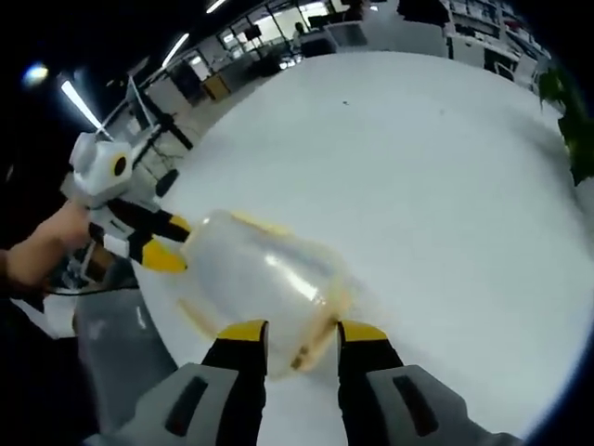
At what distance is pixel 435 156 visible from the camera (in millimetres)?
222

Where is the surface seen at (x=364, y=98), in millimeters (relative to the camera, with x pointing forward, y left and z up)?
(351, -142, 290)

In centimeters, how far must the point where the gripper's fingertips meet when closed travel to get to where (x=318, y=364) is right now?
9.1

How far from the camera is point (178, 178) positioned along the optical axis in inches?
19.47

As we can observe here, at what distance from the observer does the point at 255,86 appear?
3151 mm

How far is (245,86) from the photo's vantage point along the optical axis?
3.48 meters

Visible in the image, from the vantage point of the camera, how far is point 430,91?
0.30 meters

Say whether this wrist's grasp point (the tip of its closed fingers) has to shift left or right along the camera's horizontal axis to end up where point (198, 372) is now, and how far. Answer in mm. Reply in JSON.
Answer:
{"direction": "left", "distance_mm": 47}

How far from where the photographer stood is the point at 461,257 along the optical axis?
156 millimetres

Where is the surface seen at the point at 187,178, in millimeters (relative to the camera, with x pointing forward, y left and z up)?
(460, 306, 137)

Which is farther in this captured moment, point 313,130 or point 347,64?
point 347,64

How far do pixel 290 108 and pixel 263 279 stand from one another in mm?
427

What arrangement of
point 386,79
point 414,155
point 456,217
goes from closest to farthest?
point 456,217 → point 414,155 → point 386,79

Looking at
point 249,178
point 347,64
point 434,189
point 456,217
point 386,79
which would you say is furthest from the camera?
point 347,64

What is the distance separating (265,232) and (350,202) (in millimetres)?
119

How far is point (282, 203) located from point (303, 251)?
84 mm

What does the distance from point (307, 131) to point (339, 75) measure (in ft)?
1.11

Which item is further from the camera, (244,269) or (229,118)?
(229,118)

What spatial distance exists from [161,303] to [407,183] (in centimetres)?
45.3

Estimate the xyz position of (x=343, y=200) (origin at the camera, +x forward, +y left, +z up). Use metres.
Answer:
(0.245, -0.055, 0.037)

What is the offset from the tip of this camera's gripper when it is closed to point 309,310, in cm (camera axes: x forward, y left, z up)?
(6.8, 0.2, -3.1)

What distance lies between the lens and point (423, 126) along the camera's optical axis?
0.836ft

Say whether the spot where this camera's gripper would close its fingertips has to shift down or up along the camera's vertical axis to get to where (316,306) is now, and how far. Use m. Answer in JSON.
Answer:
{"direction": "down", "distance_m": 0.026}

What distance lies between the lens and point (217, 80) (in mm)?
3212

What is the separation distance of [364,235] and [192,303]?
10.48 inches

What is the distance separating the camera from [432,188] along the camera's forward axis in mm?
205
